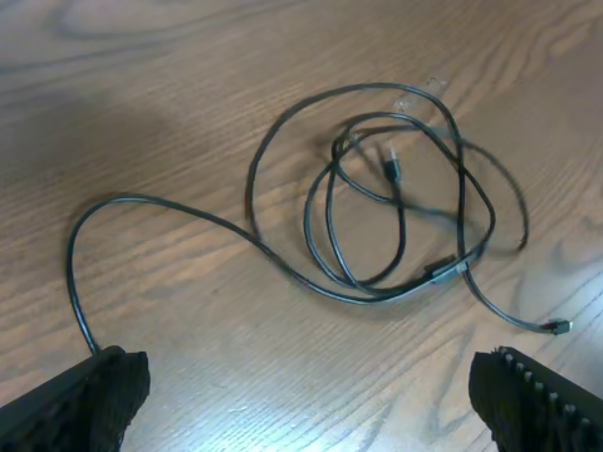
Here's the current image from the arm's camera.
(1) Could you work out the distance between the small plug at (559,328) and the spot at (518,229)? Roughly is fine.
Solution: The distance from the small plug at (559,328) to the spot at (518,229) is 11cm.
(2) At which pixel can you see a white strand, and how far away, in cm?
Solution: This image doesn't seem to have a white strand in it.
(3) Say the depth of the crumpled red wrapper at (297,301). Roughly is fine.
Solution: This photo doesn't show any crumpled red wrapper.
